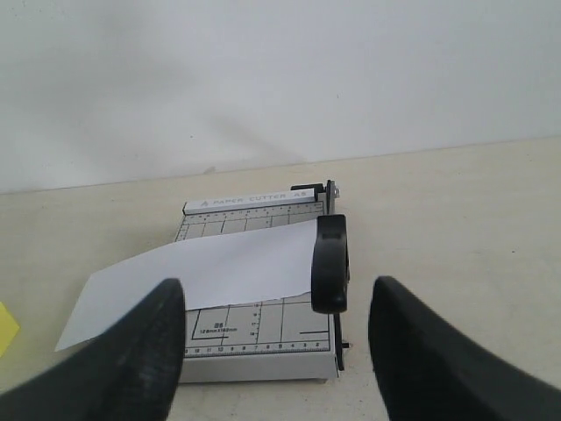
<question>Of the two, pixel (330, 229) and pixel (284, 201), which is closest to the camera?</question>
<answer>Pixel (330, 229)</answer>
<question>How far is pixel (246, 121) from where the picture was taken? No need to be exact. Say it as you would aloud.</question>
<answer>Six hundred thirty millimetres</answer>
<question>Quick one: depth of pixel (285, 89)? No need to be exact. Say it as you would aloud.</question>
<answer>Five hundred ninety-seven millimetres</answer>
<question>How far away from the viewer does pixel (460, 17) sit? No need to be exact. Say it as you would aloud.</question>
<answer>Five hundred twenty-five millimetres</answer>
